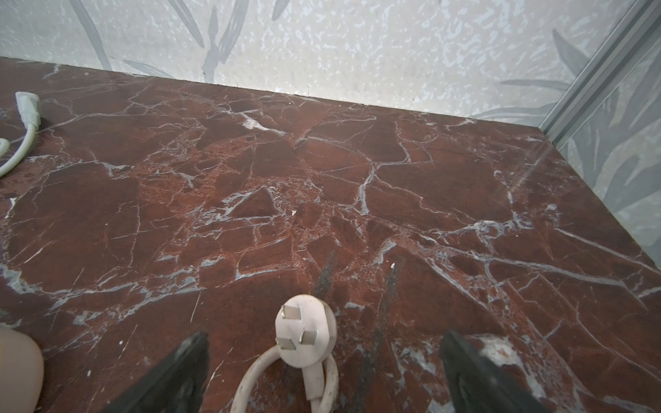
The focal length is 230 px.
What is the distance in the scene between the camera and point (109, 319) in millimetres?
160

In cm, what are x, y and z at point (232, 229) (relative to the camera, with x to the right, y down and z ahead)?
(-8.2, 1.8, 21.4)

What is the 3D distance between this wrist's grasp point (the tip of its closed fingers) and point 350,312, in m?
0.085

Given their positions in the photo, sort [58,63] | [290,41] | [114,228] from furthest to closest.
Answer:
[58,63] → [290,41] → [114,228]

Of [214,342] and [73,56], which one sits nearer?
[214,342]

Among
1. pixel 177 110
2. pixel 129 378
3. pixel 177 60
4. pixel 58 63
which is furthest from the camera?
pixel 58 63

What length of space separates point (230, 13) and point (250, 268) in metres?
0.383

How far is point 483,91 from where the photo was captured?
0.381 meters

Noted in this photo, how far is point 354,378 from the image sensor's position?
0.147m

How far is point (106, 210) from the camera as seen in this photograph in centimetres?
21.9

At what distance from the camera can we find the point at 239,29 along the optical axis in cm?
37.6

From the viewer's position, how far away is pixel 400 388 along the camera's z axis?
0.145 meters

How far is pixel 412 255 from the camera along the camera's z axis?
20.7cm

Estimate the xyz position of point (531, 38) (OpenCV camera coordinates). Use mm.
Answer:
(297, -226, 328)

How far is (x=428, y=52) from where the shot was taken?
35.8 centimetres

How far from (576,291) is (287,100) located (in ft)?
1.304

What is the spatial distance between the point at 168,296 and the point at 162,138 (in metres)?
0.207

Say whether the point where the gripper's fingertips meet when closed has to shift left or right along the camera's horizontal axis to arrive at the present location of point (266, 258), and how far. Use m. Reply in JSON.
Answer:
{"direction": "left", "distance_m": 0.046}

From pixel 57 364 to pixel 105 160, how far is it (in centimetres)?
20.2

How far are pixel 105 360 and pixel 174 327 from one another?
3.9 centimetres

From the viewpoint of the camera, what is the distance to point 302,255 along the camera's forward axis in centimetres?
20.1

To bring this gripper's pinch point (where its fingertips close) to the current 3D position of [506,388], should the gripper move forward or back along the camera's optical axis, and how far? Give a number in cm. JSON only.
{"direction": "back", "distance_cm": 3.1}

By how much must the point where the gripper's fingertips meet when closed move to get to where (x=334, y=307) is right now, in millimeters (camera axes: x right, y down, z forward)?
(10, 19, 80)

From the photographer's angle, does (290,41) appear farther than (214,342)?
Yes

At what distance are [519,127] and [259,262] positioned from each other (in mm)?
435

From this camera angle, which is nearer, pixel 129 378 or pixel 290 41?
pixel 129 378

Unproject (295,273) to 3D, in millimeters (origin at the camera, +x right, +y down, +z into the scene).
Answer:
(-22, 50, 190)
